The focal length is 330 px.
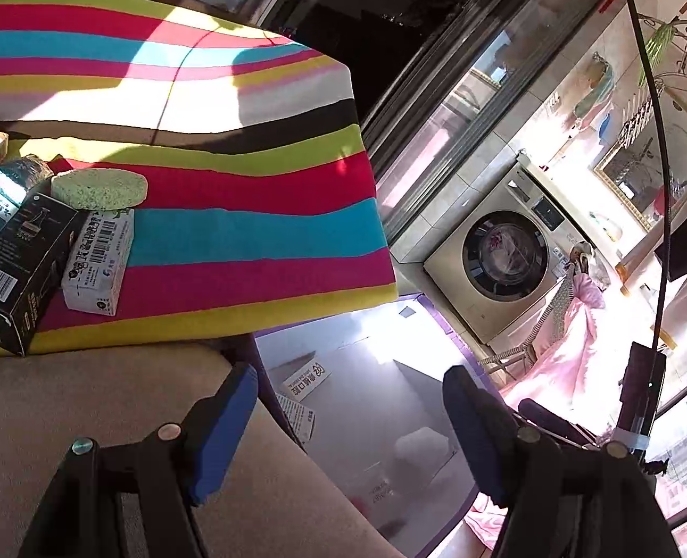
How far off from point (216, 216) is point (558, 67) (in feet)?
5.69

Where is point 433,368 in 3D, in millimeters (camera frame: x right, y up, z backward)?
(137, -136, -471)

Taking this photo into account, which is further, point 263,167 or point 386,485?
point 263,167

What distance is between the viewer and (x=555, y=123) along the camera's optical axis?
1416mm

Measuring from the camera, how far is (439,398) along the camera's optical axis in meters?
0.47

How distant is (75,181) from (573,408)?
1135 millimetres

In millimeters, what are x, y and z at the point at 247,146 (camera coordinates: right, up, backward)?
(-121, 168, -379)

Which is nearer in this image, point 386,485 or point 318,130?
point 386,485

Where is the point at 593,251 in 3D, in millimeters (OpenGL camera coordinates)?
(1001, 113, -1037)

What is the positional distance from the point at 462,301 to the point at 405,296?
1.43m

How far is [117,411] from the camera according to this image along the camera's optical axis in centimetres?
12.1

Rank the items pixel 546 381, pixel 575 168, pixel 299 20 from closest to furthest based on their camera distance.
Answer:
pixel 546 381
pixel 575 168
pixel 299 20

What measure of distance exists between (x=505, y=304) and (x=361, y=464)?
1.51 metres

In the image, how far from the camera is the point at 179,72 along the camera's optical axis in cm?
38.1

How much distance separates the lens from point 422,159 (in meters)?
1.51

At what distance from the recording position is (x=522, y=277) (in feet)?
5.08

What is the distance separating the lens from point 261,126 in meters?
0.39

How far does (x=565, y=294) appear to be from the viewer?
3.094 feet

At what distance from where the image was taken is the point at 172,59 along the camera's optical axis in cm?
37.9

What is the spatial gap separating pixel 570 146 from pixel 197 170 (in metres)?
2.30

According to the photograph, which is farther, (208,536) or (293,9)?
(293,9)

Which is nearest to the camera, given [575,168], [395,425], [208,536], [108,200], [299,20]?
[208,536]

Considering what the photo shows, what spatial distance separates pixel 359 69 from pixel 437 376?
8.222 ft
